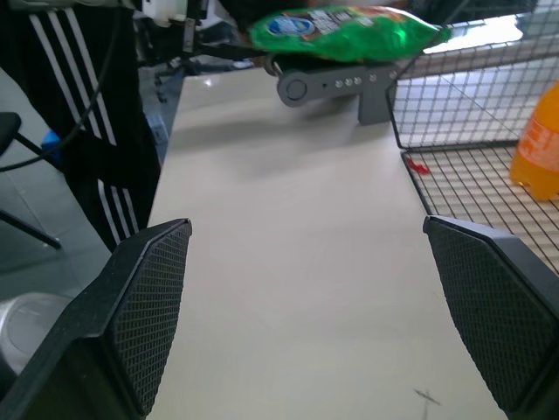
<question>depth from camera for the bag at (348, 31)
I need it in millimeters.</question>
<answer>364 mm</answer>
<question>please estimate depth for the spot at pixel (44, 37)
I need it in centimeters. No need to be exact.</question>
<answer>55 cm</answer>
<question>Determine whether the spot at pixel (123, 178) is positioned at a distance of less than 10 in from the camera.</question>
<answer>no</answer>
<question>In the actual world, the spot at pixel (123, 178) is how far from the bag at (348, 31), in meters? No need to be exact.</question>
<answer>0.62 m</answer>
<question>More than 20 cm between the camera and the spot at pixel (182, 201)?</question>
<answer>yes</answer>
